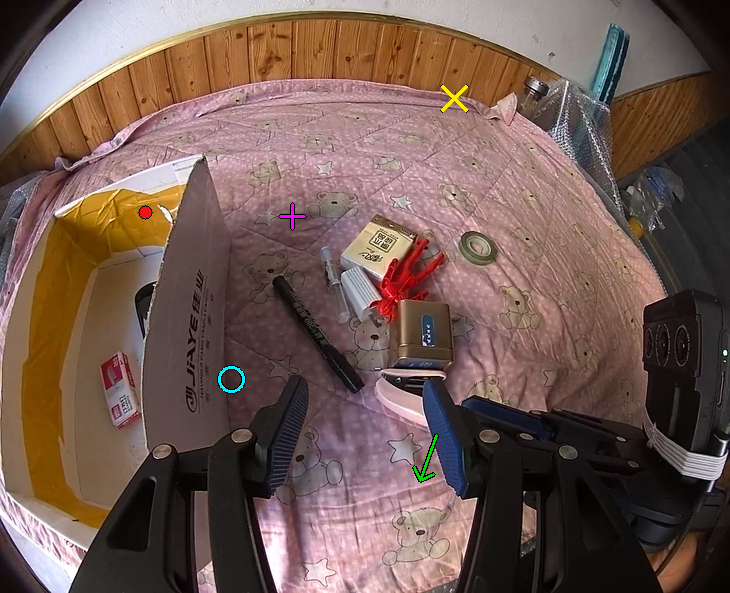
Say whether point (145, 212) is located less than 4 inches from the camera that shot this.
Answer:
No.
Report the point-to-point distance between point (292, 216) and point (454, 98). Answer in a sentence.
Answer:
It comes to 23.3 inches.
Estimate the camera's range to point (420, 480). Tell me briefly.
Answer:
7.9 inches from the camera.
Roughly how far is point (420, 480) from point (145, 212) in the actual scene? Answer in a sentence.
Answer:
The distance is about 14.7 inches.
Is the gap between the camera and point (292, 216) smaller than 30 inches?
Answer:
Yes.
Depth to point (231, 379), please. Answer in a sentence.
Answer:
It's 8.9 inches away.
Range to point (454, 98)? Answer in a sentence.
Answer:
I'd say 21.7 inches.
